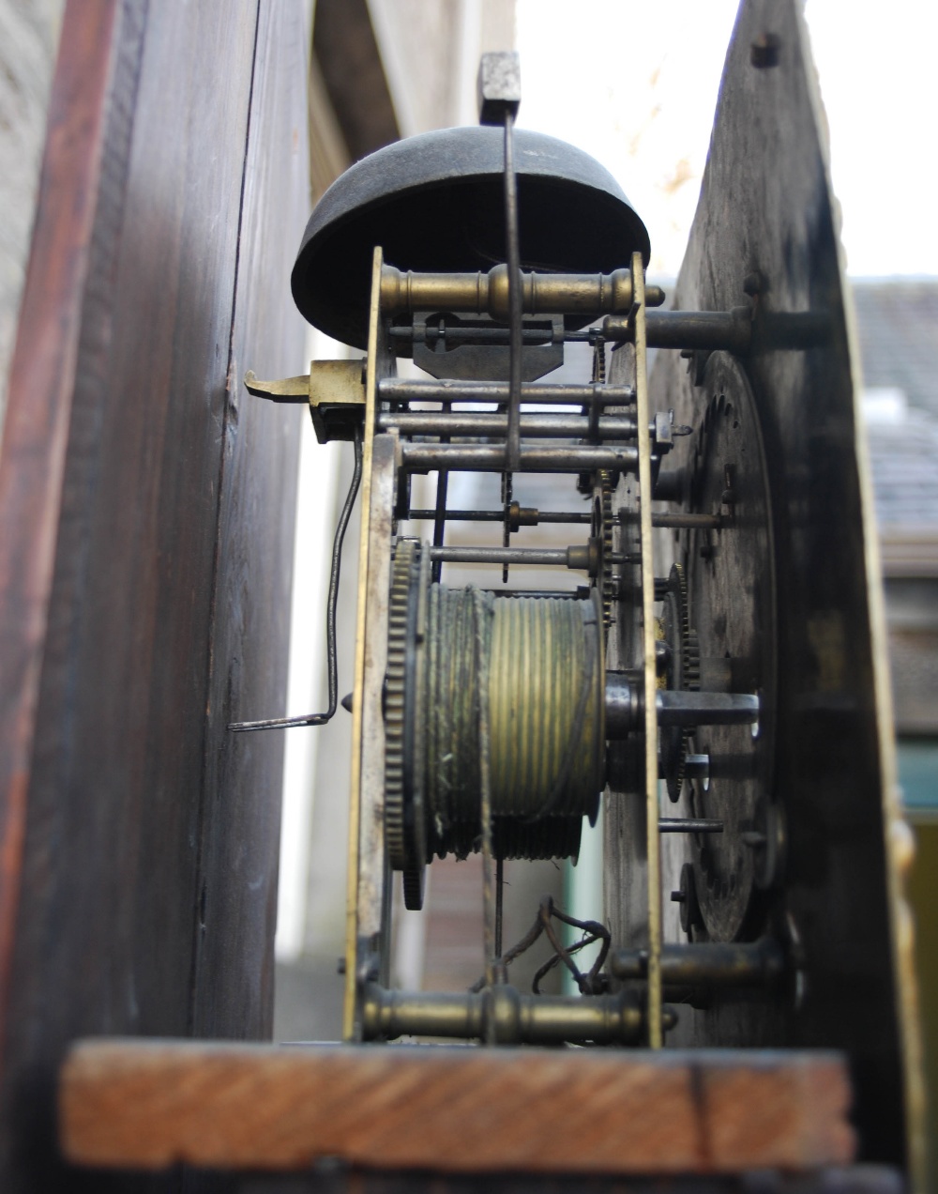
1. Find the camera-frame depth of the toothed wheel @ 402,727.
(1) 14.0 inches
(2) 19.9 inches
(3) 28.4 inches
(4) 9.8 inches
(1) 14.0 inches
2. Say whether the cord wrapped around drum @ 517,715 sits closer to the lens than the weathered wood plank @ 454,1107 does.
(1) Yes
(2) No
(2) No
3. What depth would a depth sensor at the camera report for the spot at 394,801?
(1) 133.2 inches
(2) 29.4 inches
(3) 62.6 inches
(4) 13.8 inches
(4) 13.8 inches
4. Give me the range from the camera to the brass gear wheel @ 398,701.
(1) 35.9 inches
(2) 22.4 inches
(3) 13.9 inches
(3) 13.9 inches
